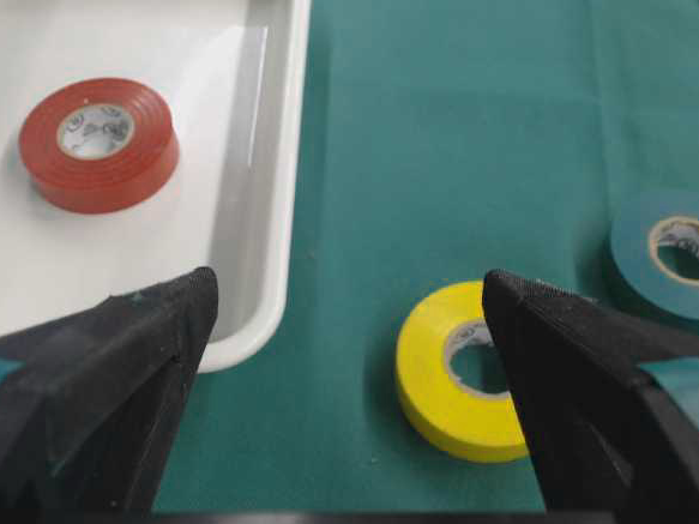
Prompt: Please tell me the depth of point (390, 106) as seen from the camera. Answer in centimetres. A rough figure will do.
Response: About 42 centimetres.

Prompt: Estimate the camera's range to point (72, 94). Answer in centimetres. A rough figure will do.
Response: It's roughly 38 centimetres from the lens.

Prompt: What's the depth to point (230, 60)? Answer in centimetres. A rough figure will do.
Response: Maybe 43 centimetres.

Prompt: Camera distance of point (602, 108)? Answer in centimetres. A rough figure will do.
Response: Roughly 42 centimetres from the viewpoint.

